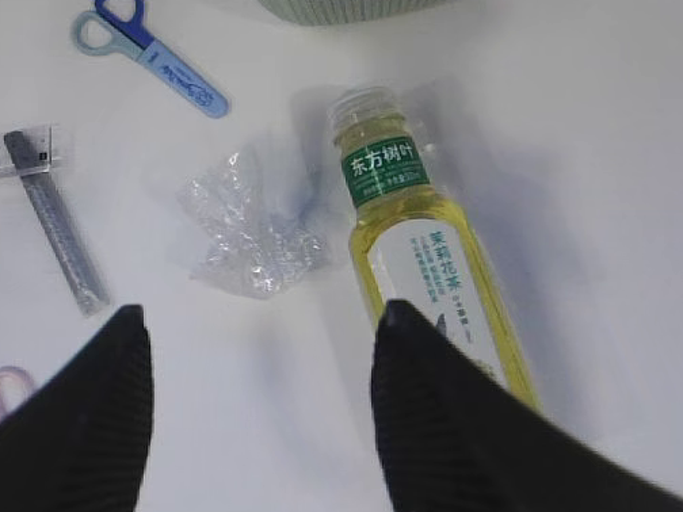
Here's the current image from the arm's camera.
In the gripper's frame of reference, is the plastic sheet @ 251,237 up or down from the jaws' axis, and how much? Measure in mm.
117 down
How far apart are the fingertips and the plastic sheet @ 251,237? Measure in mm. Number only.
269
